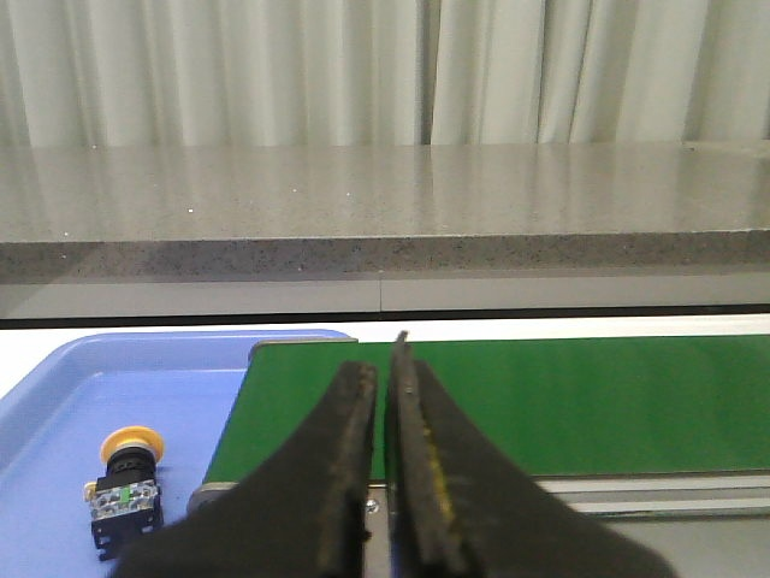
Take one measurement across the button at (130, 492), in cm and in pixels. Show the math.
Actual size ≈ 4.6 cm
Edges: (84, 491), (161, 493)
Size in pixels = √((161 - 84)² + (493 - 491)²) = 77 px
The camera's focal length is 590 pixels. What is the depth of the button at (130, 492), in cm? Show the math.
Distance = focal length × actual size / size in pixels = 590 × 4.6 / 77 = 35.2 cm
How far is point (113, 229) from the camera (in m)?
0.62
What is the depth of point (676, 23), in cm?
95.6
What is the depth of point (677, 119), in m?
1.00
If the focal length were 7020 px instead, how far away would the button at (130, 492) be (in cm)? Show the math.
Distance = focal length × actual size / size in pixels = 7020 × 4.6 / 77 = 419.4 cm
